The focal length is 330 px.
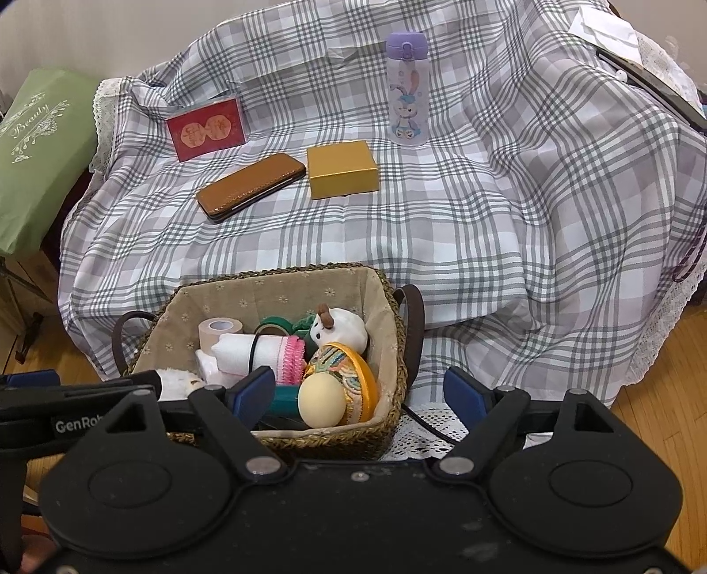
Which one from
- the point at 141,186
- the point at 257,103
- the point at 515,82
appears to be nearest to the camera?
the point at 515,82

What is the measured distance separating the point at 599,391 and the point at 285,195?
0.447 metres

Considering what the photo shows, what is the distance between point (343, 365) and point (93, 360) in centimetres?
45.0

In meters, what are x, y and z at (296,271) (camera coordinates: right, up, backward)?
(-0.069, 0.022, -0.335)

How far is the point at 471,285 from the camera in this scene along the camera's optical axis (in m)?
0.319

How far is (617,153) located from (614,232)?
77 mm

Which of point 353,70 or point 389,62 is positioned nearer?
point 389,62

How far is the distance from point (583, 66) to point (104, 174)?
796mm

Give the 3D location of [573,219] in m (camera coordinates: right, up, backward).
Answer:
(0.206, 0.072, -0.272)

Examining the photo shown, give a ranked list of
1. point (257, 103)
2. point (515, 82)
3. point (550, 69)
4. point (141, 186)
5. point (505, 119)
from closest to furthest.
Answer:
point (550, 69)
point (515, 82)
point (505, 119)
point (141, 186)
point (257, 103)

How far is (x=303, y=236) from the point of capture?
1.150 ft

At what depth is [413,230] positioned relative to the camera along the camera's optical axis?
345 mm

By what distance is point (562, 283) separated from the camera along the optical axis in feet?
0.962

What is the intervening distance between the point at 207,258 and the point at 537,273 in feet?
1.187

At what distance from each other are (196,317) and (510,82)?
508 mm

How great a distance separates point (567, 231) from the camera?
280mm

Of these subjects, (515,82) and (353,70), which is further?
(353,70)

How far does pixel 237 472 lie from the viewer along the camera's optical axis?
0.053 m

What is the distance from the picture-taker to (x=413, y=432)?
0.867 feet

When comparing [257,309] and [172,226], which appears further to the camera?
[172,226]

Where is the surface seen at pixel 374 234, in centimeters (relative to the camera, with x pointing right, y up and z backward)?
(1.2, 6.0, -34.0)

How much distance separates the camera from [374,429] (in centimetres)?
18.8

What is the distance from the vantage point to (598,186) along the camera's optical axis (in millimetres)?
244
